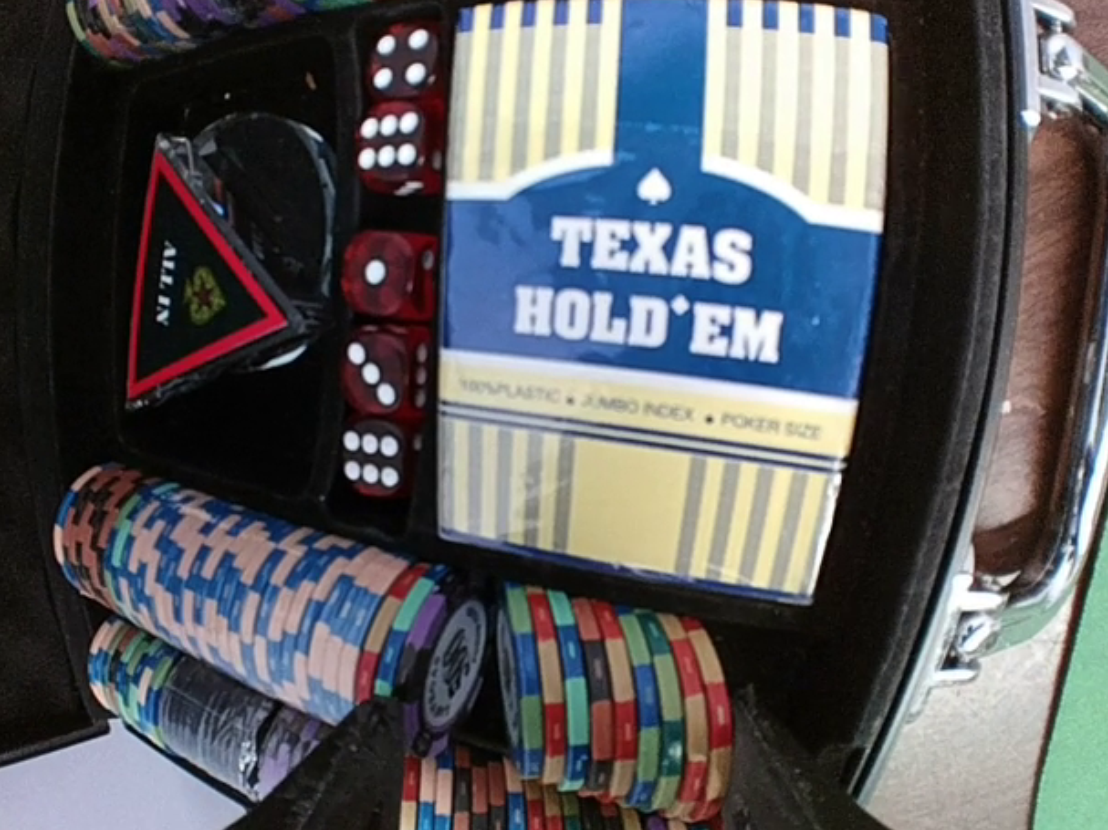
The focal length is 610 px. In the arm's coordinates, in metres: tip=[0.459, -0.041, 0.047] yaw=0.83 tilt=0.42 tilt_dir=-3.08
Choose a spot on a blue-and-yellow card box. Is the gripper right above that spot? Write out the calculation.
Blue-and-yellow card box: at (667, 161)
Where the gripper would land: (557, 727)
Gap right in the picture ≈ 0.016 m
Gap up in the picture ≈ 0.088 m
Picture right, in the arm's axes = (cos(yaw), sin(yaw)) = (cos(0.83), sin(0.83)) = (0.675, 0.738)
Picture up, in the arm's axes = (-sin(yaw), cos(yaw)) = (-0.738, 0.675)
Move = gap right × picture right + gap up × picture up = 0.016 × (0.675, 0.738) + 0.088 × (-0.738, 0.675) = (-0.054, 0.071) m
New position = tip + move = (0.459, -0.041) + (-0.054, 0.071) = (0.405, 0.030) m
Length of the move = √((-0.054)² + 0.071²) = 0.089 m
Lined up (within 0.02 m)? 0.089 ≥ 0.02, so no
